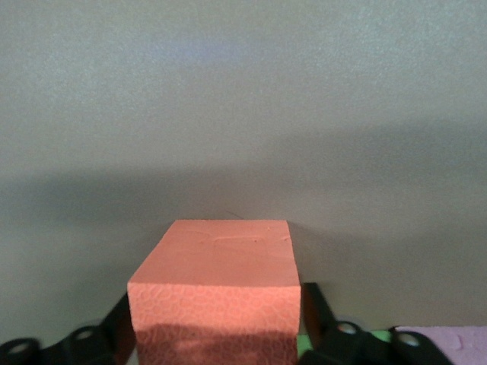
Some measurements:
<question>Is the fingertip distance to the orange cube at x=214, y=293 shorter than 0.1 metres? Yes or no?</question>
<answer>Yes</answer>
